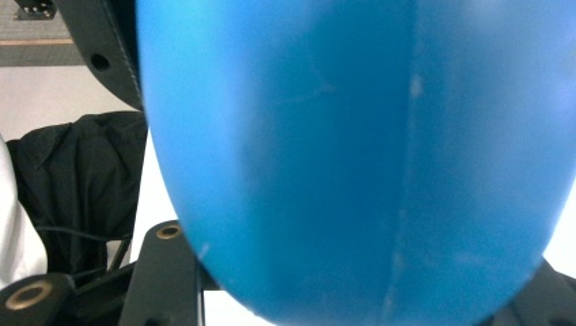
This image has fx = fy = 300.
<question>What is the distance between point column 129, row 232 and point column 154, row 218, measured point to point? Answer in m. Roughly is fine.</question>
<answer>About 0.21m</answer>
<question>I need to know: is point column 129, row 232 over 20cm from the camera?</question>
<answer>Yes</answer>
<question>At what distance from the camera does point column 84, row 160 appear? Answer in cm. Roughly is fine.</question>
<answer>About 39cm</answer>
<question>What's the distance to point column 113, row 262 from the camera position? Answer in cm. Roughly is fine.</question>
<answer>About 41cm</answer>
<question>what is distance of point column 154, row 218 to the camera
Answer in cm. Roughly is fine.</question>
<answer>About 25cm</answer>
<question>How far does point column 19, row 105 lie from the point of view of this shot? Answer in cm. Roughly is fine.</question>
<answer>About 122cm</answer>
